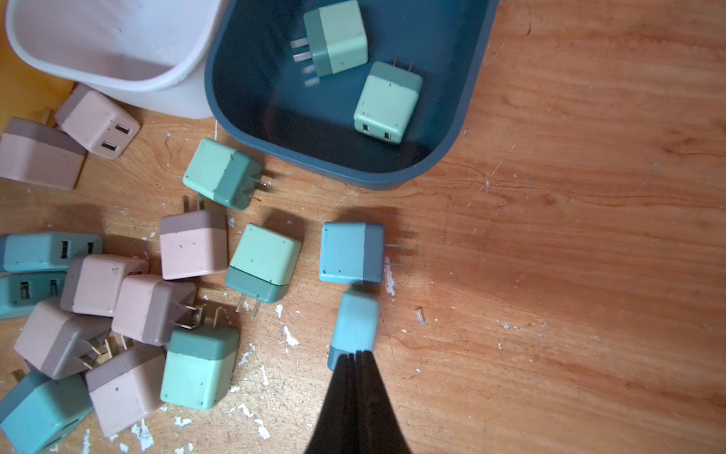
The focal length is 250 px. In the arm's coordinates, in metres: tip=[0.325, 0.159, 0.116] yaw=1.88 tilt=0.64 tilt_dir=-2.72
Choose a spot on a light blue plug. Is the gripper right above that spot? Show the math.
Light blue plug: at (356, 324)
Going straight down, the gripper lands at: (365, 324)
Error right in the picture ~ -0.005 m
Error up in the picture ~ 0.001 m
Picture right, in the arm's axes = (cos(yaw), sin(yaw)) = (cos(1.88), sin(1.88)) = (-0.304, 0.953)
Picture up, in the arm's axes = (-sin(yaw), cos(yaw)) = (-0.953, -0.304)
Move = error right * picture right + error up * picture up = -0.005 * (-0.304, 0.953) + 0.001 * (-0.953, -0.304) = (0.001, -0.005) m
Target = tip + move = (0.325, 0.159) + (0.001, -0.005) = (0.326, 0.154) m
Distance to move = sqrt(0.001**2 + (-0.005)**2) = 0.005 m
Lined up (within 0.02 m)? 0.005 < 0.02, so yes
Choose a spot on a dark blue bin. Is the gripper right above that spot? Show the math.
Dark blue bin: at (288, 118)
Going straight down, the gripper lands at: (365, 324)
Error right in the picture ~ -0.068 m
Error up in the picture ~ 0.153 m
Picture right, in the arm's axes = (cos(yaw), sin(yaw)) = (cos(1.88), sin(1.88)) = (-0.304, 0.953)
Picture up, in the arm's axes = (-sin(yaw), cos(yaw)) = (-0.953, -0.304)
Move = error right * picture right + error up * picture up = -0.068 * (-0.304, 0.953) + 0.153 * (-0.953, -0.304) = (-0.125, -0.111) m
Target = tip + move = (0.325, 0.159) + (-0.125, -0.111) = (0.200, 0.048) m
Distance to move = sqrt((-0.125)**2 + (-0.111)**2) = 0.167 m
Lined up (within 0.02 m)? 0.167 >= 0.02, so no
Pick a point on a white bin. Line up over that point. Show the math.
White bin: at (132, 48)
Going straight down, the gripper lands at: (365, 324)
Error right in the picture ~ -0.229 m
Error up in the picture ~ 0.227 m
Picture right, in the arm's axes = (cos(yaw), sin(yaw)) = (cos(1.88), sin(1.88)) = (-0.304, 0.953)
Picture up, in the arm's axes = (-sin(yaw), cos(yaw)) = (-0.953, -0.304)
Move = error right * picture right + error up * picture up = -0.229 * (-0.304, 0.953) + 0.227 * (-0.953, -0.304) = (-0.147, -0.287) m
Target = tip + move = (0.325, 0.159) + (-0.147, -0.287) = (0.178, -0.128) m
Distance to move = sqrt((-0.147)**2 + (-0.287)**2) = 0.322 m
Already lined up (within 0.02 m)? 0.322 >= 0.02, so no
